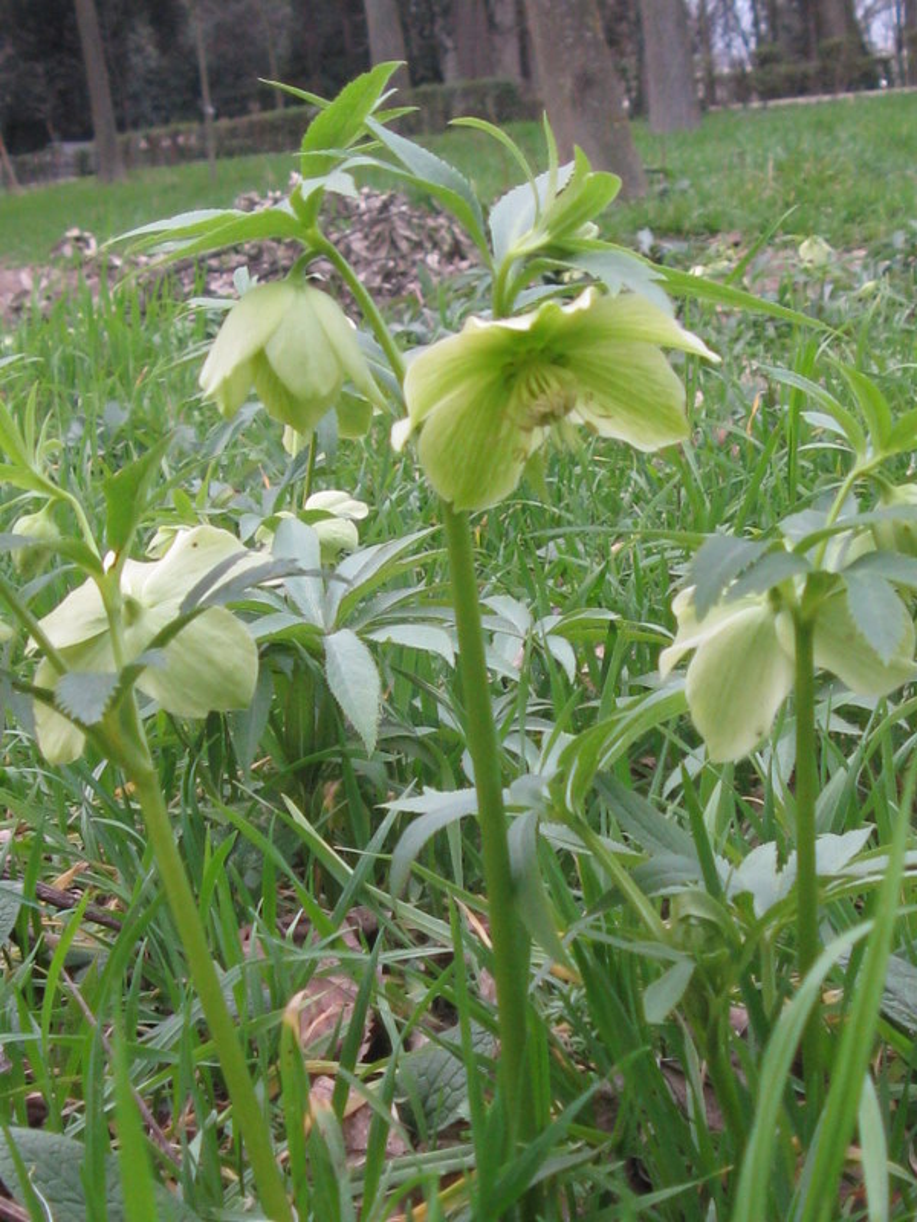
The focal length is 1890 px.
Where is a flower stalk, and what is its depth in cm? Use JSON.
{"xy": [489, 827], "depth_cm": 36.0}
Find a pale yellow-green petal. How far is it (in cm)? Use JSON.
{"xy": [738, 683], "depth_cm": 36.1}
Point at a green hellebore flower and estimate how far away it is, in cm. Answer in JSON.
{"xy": [543, 388], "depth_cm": 36.0}
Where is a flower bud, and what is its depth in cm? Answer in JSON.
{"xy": [286, 355], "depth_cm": 36.7}
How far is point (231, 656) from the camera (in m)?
0.37
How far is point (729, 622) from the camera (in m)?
0.36
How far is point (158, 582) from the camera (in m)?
0.39
